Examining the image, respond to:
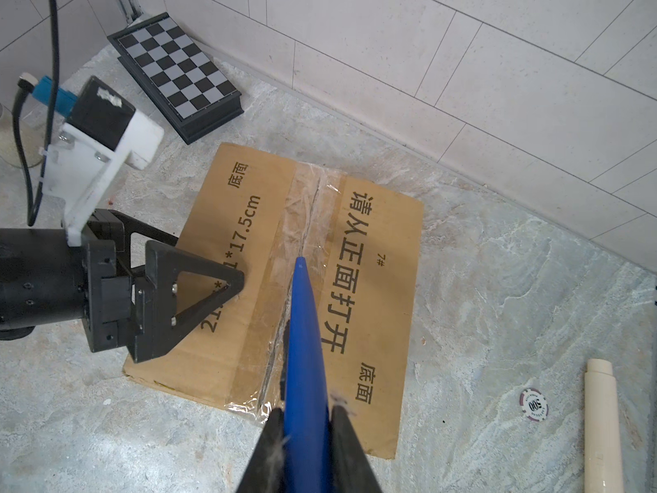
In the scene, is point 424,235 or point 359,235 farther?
point 424,235

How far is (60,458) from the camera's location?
0.29 metres

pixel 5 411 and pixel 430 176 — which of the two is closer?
pixel 5 411

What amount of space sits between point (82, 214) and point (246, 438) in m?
0.31

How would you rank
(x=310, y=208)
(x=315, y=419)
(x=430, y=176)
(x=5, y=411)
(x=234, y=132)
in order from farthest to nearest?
(x=430, y=176) → (x=234, y=132) → (x=5, y=411) → (x=310, y=208) → (x=315, y=419)

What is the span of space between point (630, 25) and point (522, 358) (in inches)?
15.60

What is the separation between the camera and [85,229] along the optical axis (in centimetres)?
15.9

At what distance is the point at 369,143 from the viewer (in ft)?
1.82

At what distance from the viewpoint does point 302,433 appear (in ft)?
0.23

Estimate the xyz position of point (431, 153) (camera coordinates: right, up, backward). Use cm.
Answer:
(20.0, 16.8, -58.5)

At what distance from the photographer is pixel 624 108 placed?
1.360 ft

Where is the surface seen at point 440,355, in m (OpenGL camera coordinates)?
(0.164, -0.154, -0.422)

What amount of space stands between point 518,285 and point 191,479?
0.55m

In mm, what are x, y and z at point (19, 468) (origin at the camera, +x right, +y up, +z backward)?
(-371, -248, -277)

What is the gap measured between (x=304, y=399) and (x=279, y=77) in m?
0.65

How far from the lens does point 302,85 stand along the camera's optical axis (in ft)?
1.94

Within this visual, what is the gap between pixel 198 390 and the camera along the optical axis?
0.619ft

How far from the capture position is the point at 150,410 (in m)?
0.33

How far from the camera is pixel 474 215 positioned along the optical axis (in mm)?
532

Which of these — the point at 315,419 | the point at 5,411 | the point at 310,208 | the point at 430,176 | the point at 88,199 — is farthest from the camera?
the point at 430,176

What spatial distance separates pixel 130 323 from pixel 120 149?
0.10 m

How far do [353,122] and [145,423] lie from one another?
1.888 feet

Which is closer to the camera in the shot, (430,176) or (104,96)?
(104,96)
